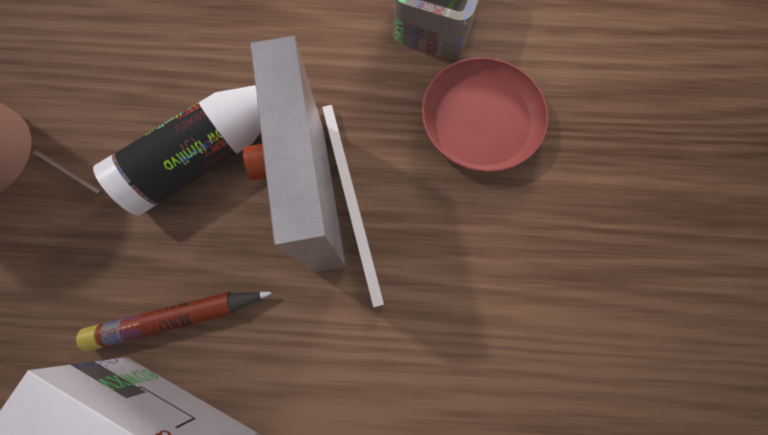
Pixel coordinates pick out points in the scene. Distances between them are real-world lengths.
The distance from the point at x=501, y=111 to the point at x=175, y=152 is 267 millimetres.
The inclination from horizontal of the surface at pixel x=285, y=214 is 0 degrees.
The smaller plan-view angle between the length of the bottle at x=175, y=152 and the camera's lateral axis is 36 degrees.
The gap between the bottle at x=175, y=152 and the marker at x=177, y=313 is 75 millimetres.
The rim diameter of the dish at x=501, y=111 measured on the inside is 103 millimetres.
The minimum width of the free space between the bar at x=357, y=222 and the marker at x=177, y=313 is 73 millimetres.
